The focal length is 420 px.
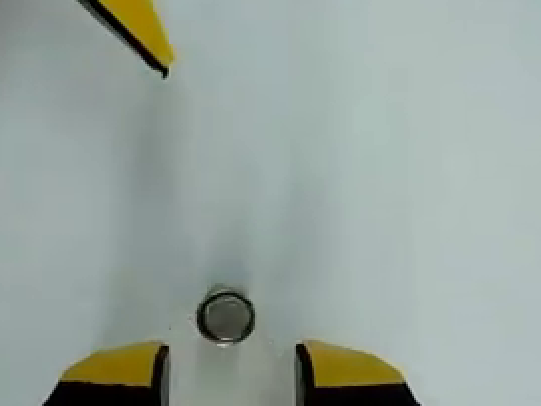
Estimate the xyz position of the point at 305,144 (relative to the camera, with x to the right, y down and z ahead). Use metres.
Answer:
(0.015, -0.024, 0.176)

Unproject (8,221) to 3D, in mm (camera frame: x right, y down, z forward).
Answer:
(-110, 10, 155)

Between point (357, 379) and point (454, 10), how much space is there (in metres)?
0.201

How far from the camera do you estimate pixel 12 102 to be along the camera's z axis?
0.165 m

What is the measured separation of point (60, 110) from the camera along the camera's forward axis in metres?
0.167

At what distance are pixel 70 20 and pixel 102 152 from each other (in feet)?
0.243

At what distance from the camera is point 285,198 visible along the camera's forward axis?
0.170 metres

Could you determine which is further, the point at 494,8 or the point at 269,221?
the point at 494,8

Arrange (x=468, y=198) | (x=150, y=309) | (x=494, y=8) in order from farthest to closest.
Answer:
(x=494, y=8), (x=468, y=198), (x=150, y=309)

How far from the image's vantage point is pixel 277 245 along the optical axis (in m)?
0.166

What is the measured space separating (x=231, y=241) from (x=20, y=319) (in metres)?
0.094

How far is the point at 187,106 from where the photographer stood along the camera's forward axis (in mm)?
174

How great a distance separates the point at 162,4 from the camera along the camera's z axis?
0.599 ft

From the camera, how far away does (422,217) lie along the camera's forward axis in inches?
6.88

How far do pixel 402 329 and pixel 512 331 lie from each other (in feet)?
0.198

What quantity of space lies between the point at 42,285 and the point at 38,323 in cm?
1.6

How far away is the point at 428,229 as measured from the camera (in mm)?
174

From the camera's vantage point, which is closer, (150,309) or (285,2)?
(150,309)

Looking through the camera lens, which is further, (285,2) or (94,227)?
(285,2)

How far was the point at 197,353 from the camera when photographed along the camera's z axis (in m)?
0.154

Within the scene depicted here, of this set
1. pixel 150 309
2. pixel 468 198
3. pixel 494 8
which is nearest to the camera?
pixel 150 309

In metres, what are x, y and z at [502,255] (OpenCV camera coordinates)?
(0.109, 0.027, 0.176)

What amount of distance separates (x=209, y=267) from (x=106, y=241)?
0.043m
